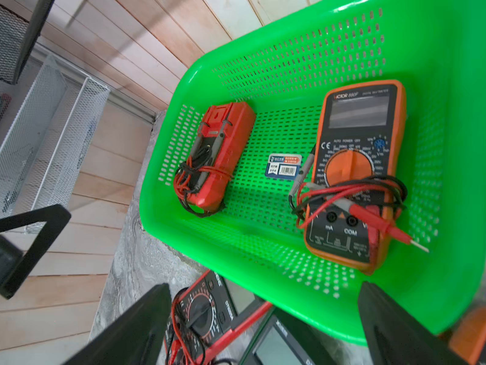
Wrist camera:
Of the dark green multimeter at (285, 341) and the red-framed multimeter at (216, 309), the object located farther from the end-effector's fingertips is the red-framed multimeter.
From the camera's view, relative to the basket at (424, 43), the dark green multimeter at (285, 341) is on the left.
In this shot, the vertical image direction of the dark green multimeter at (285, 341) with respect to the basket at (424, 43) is down.
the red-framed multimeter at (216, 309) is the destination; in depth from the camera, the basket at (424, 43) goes farther
